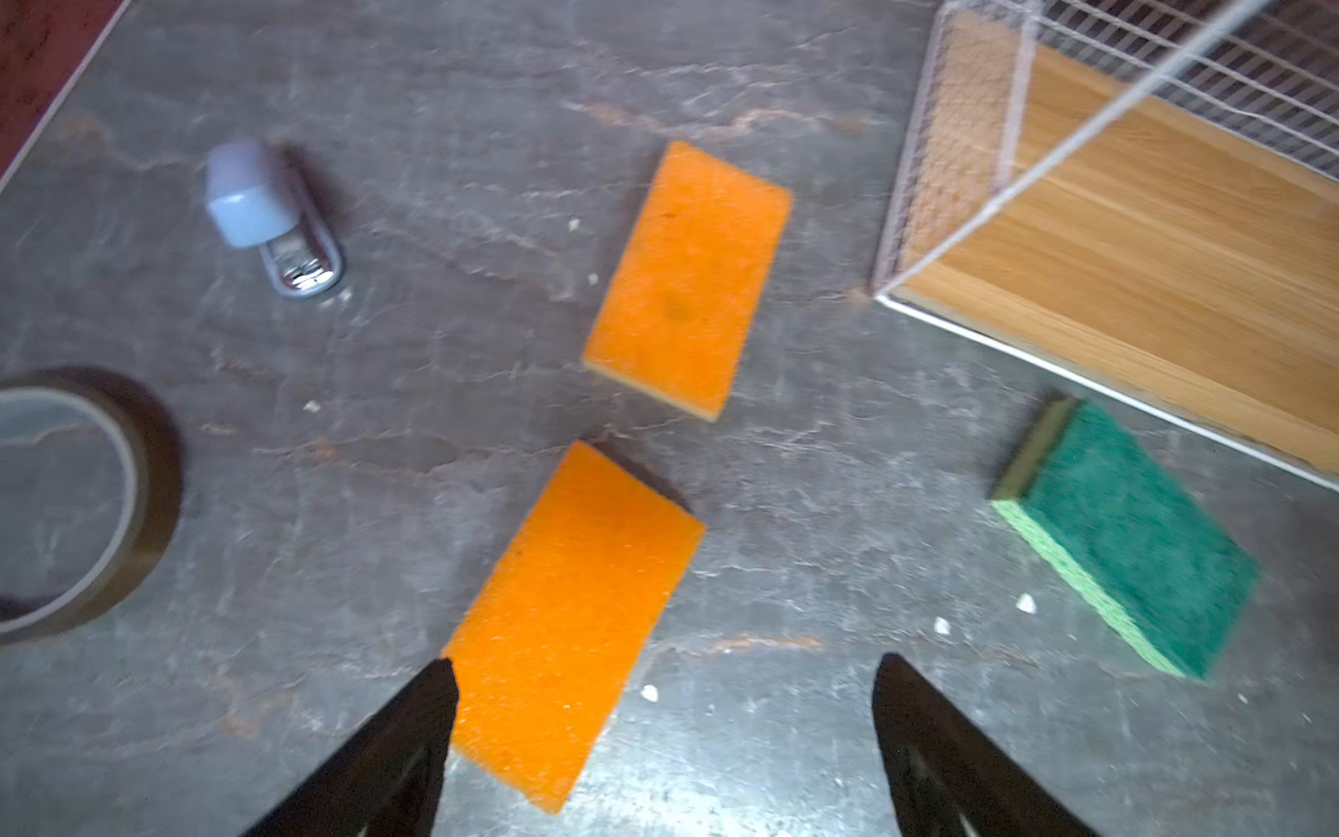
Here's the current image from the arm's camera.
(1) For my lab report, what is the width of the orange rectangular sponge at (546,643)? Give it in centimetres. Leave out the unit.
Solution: 6.6
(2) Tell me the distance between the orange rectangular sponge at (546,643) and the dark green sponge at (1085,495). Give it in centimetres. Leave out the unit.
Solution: 25.9
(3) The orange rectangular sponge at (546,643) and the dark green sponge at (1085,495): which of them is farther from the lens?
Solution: dark green sponge
